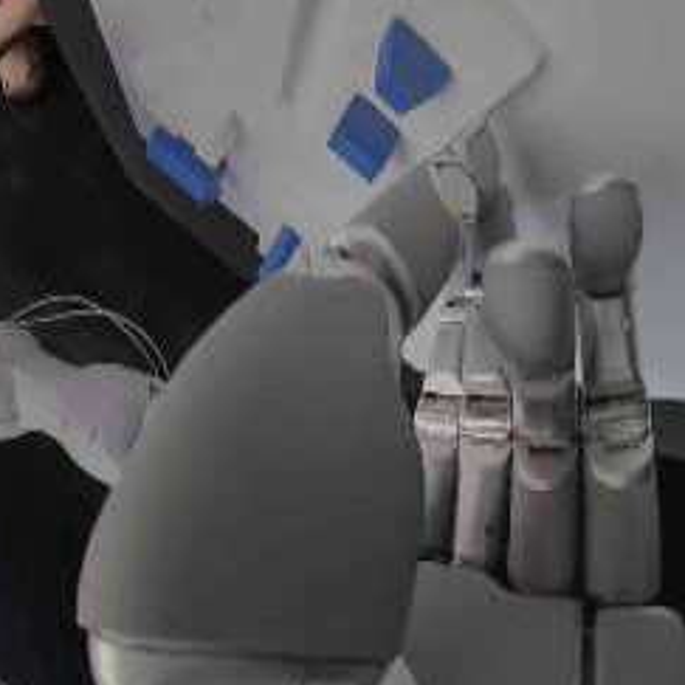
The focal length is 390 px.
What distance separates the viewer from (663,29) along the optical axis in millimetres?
57

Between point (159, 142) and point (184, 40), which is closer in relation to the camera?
point (184, 40)

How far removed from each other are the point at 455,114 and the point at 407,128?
23 millimetres

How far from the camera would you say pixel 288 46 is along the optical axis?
0.435 ft

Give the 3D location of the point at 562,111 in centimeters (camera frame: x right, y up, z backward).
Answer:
(6.4, 5.5, -9.3)

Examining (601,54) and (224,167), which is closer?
(601,54)

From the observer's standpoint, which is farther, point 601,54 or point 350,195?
point 350,195

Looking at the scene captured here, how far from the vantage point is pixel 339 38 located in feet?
0.378

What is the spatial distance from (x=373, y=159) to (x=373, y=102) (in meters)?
0.018

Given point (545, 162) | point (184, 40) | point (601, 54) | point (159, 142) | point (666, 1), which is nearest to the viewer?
point (666, 1)

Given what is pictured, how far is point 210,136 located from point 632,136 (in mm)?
229

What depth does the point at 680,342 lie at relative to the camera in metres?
0.122

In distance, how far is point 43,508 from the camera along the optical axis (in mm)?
890

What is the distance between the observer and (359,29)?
0.107 m

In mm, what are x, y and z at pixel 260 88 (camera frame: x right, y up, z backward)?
(-40, 95, -165)

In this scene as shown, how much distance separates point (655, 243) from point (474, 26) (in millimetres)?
84

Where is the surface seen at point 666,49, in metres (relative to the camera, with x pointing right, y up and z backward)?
(0.075, 0.057, -0.060)

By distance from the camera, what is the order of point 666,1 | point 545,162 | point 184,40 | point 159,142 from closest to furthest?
point 666,1, point 545,162, point 184,40, point 159,142

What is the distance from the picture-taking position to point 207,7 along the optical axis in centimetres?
13.7

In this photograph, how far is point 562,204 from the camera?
11.9cm

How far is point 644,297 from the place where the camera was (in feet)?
0.400

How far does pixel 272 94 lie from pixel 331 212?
7.2 cm

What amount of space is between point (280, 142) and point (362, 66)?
0.088 meters
